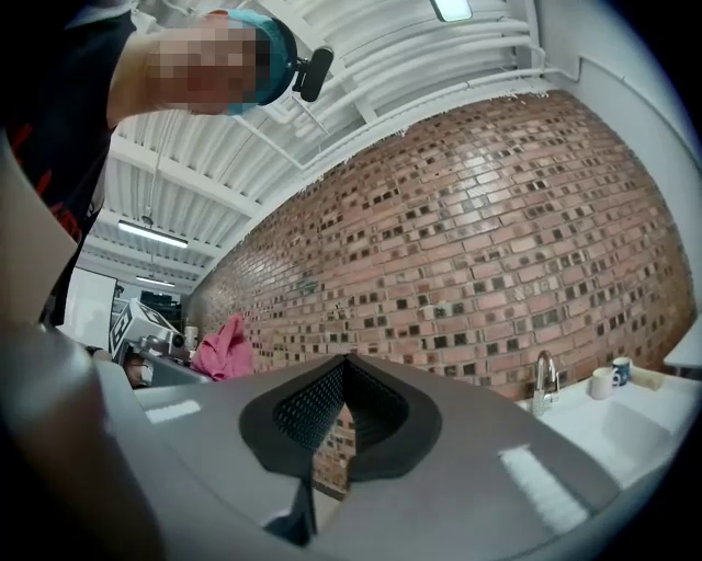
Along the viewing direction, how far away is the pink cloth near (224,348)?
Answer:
around 15.0 cm
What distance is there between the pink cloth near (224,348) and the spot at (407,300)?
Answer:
around 67.7 cm
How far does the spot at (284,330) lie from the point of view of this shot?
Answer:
around 108.7 cm
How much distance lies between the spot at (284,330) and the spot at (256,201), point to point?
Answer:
around 185.6 cm
